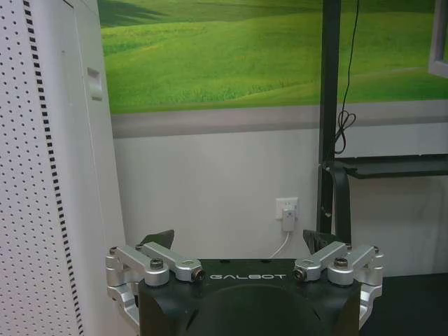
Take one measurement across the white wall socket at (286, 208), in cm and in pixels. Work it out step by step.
True size ≈ 8.3 cm
Edges: (276, 208), (297, 208)
Size in the image = 297 − 276 = 21 px
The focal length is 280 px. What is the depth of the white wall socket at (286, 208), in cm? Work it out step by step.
Depth = focal length × true size / size in the image = 280 × 8.3 / 21 = 110.7 cm
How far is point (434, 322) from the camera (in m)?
0.879
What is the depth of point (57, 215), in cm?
52.6
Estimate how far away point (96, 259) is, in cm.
61.5
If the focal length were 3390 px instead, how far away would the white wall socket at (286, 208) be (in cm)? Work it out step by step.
Depth = focal length × true size / size in the image = 3390 × 8.3 / 21 = 1339.9 cm
